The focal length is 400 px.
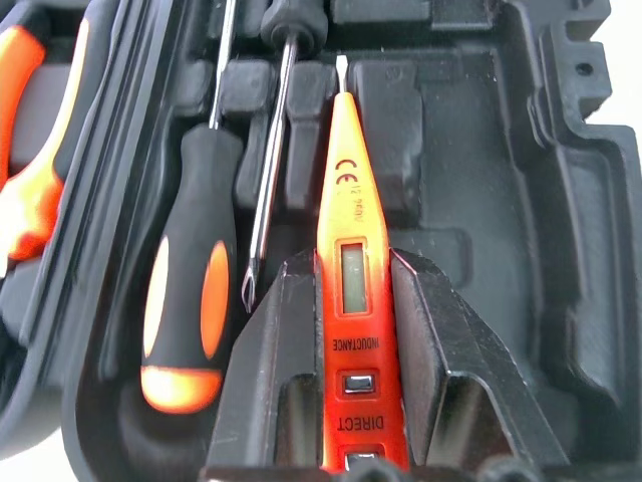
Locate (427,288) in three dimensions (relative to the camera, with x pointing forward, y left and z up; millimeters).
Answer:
(74, -20, -9)

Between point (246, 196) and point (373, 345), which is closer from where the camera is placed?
point (373, 345)

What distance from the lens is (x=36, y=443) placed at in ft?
0.368

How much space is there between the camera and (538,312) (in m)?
0.112

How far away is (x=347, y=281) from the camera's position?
8.7 cm

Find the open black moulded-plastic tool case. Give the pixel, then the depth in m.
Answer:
[562, 201], 0.107 m

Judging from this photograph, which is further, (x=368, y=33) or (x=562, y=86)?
(x=368, y=33)

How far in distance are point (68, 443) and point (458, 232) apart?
121 millimetres

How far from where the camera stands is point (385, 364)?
8.1 centimetres

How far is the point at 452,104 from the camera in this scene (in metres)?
0.136

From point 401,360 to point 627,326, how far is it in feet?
0.178

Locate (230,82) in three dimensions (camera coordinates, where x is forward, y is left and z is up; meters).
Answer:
(0.129, 0.030, 0.052)

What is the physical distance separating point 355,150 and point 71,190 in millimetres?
85

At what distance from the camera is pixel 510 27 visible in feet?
0.420

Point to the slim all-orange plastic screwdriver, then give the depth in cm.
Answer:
[353,302], 8.5 cm

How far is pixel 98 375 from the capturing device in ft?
0.348

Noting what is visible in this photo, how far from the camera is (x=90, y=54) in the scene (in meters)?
0.136

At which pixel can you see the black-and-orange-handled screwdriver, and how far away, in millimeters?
(192, 291), 107 millimeters

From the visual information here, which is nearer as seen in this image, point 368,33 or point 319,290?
point 319,290

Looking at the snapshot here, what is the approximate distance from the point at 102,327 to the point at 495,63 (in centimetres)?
15.2
